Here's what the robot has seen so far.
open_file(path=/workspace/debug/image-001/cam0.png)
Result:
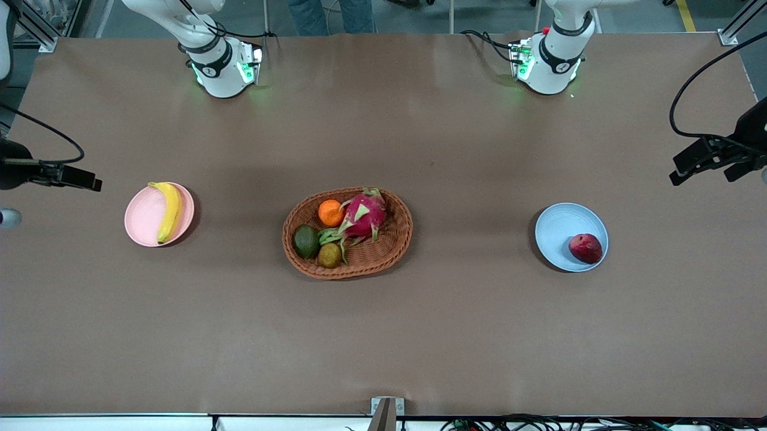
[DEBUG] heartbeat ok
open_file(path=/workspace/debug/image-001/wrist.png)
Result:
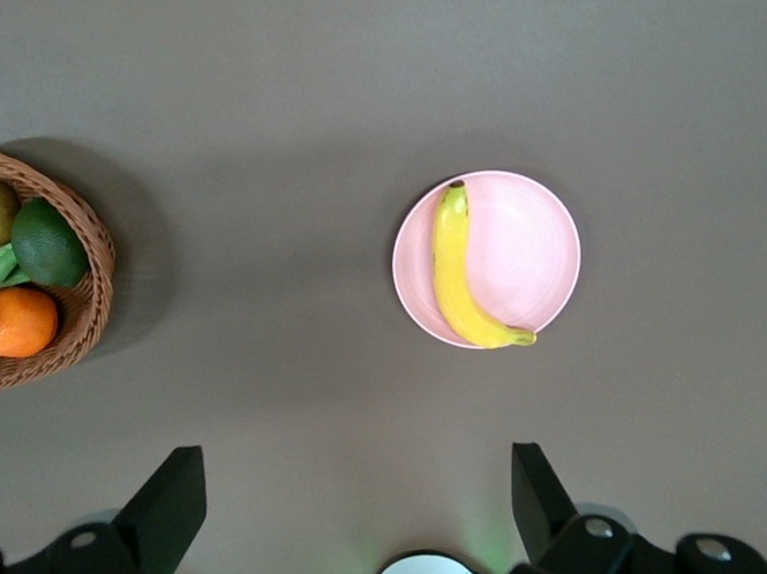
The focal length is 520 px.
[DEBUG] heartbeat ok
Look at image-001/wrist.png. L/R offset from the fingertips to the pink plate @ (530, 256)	right 16.4 centimetres
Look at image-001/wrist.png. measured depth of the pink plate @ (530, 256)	56.8 centimetres
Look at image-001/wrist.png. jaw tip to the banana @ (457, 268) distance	39.3 centimetres
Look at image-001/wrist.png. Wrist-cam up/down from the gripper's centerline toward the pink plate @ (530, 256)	up
